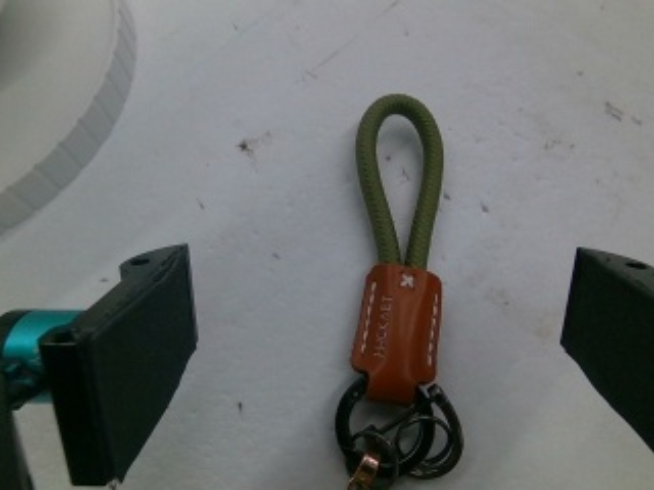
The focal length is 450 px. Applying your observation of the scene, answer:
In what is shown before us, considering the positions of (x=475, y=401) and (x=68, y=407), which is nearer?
(x=68, y=407)

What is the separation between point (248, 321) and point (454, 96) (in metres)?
0.116

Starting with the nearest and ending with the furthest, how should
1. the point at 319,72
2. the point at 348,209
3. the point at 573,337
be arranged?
1. the point at 573,337
2. the point at 348,209
3. the point at 319,72

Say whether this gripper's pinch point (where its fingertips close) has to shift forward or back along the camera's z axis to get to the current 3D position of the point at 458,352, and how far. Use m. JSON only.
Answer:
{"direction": "forward", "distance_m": 0.024}

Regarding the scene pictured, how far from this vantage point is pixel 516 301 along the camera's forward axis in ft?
0.471

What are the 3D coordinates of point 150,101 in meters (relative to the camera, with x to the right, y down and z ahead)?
(-0.066, -0.054, 0.168)

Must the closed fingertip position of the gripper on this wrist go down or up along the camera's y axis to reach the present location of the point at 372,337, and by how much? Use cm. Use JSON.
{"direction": "down", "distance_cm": 1.9}

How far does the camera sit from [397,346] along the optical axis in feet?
0.406

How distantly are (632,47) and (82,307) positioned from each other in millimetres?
237

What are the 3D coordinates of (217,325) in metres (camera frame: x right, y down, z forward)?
(-0.034, 0.025, 0.138)

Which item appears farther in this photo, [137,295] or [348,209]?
[348,209]

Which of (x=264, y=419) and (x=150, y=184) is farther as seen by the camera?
(x=150, y=184)

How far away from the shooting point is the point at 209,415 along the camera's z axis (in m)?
0.128

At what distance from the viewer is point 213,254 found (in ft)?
0.480

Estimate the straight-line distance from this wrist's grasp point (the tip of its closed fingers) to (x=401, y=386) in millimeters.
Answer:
33

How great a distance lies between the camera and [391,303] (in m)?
0.129

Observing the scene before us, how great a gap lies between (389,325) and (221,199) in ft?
0.235

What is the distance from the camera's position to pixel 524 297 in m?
0.144

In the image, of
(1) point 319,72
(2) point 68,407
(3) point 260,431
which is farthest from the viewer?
(1) point 319,72

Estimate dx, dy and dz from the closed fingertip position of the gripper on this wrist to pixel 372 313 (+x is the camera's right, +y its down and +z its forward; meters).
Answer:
(0.002, 0.013, 0.017)

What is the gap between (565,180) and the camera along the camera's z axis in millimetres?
161

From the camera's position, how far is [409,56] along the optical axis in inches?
7.10

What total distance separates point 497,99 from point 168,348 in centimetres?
15.3

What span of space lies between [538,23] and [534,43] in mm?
12

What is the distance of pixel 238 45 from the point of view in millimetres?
179

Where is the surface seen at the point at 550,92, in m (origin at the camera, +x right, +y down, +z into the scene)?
(0.090, -0.061, 0.176)

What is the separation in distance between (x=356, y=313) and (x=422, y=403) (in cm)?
3.4
